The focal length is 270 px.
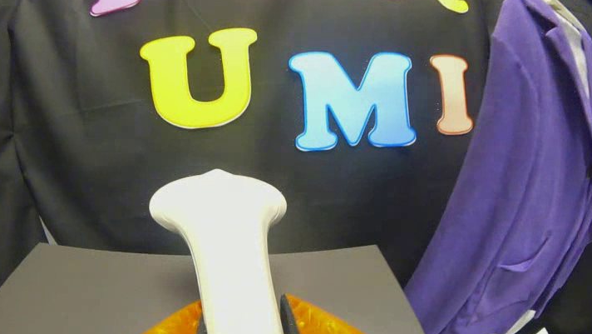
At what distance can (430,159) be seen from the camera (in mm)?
823

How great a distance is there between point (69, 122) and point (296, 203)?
711 mm

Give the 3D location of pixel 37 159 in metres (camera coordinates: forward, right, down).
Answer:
(0.519, -0.728, -0.042)

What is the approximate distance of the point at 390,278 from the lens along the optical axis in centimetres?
30.0

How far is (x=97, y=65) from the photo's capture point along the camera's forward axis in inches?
21.00

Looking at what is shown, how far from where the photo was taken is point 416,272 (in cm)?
34.8

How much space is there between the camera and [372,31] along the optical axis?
0.682m

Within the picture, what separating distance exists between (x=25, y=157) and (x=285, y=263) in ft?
2.594

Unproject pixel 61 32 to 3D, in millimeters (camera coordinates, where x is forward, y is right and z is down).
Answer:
(457, -628, -465)

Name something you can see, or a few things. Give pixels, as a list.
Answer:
- garment steamer (229, 264)

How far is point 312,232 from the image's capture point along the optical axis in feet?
2.749

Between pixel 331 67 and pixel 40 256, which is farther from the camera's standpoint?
pixel 331 67

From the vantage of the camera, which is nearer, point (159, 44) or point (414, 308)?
point (414, 308)

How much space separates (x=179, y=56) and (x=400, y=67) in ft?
2.025

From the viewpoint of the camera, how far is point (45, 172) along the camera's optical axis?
0.540 meters

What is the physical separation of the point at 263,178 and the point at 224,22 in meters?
0.506

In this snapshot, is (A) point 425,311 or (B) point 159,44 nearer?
(A) point 425,311

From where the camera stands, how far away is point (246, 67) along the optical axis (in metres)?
0.662
